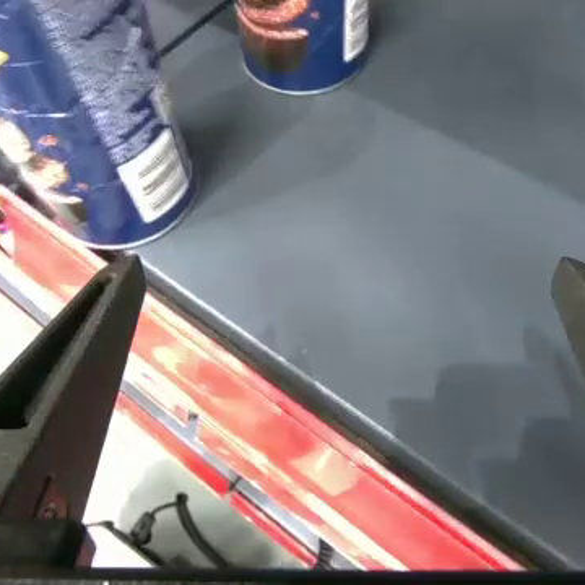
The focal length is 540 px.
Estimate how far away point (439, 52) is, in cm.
27.3
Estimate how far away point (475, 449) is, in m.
0.178
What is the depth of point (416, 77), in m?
0.265
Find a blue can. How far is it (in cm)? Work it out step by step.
Position in the image: (304, 34)
Edge pixels: (242, 47), (366, 47)
Size in the image = 366 − 242 = 124 px
True size ≈ 5.9 cm
Distance = focal length × true size / size in the image = 540 × 5.9 / 124 = 25.7 cm
